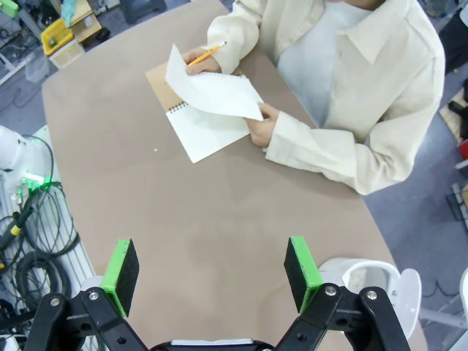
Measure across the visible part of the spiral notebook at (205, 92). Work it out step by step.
Real span ~ 18.9 cm
Endpoints: (166, 115), (238, 75)
Span in the image = sqrt((238 - 166)**2 + (115 - 75)**2) = 82 px
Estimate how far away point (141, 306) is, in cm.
49.2
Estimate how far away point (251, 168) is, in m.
0.56
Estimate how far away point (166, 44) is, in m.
0.63
